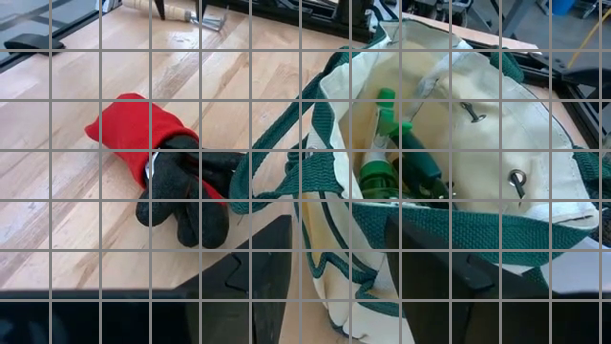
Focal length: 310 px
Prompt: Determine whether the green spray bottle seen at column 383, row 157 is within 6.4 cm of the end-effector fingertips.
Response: no

